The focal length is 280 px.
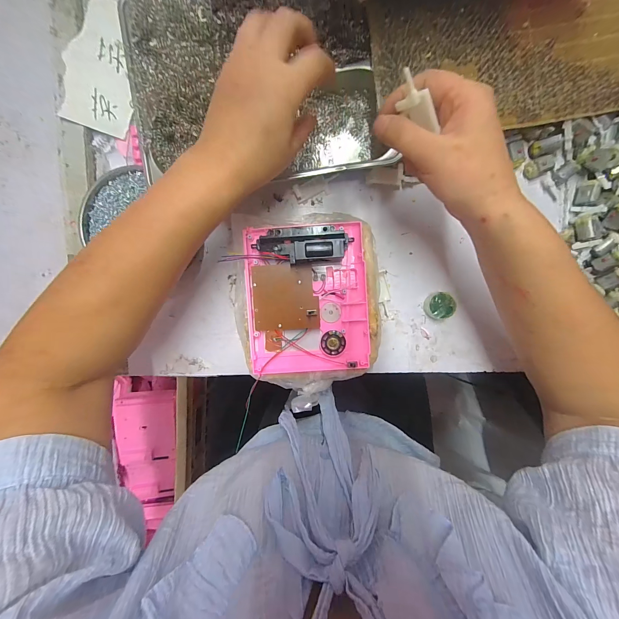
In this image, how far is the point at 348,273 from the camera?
322 mm

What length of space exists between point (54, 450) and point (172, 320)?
19.0cm

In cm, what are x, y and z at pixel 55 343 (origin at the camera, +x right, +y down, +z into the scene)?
(-17.8, 2.4, 19.8)

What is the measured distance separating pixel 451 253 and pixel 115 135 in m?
0.430

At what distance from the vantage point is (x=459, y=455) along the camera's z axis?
813mm

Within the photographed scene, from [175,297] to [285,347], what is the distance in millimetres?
154

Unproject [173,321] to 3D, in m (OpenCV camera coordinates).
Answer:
(-0.171, 0.015, 0.356)

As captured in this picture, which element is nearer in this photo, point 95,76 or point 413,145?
point 413,145

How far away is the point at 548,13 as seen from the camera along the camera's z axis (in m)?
0.295

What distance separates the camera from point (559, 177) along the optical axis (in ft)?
1.081

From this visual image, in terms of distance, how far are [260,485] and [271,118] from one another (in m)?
0.308

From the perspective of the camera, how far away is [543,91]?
11.81 inches

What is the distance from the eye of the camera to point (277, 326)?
1.054 feet

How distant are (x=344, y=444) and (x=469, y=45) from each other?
0.436 m

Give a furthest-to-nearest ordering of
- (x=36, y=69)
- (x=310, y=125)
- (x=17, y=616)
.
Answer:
(x=36, y=69) > (x=310, y=125) > (x=17, y=616)

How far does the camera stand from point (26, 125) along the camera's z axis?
0.333 metres

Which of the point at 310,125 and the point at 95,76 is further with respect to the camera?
the point at 95,76

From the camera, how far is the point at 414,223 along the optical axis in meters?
0.349

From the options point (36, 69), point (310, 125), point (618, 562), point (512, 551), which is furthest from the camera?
point (36, 69)

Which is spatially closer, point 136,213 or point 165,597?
point 165,597

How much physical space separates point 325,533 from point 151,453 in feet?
1.926

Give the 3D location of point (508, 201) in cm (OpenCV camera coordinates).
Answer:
(14.8, -8.0, 20.9)

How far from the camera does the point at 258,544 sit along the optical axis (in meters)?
0.203
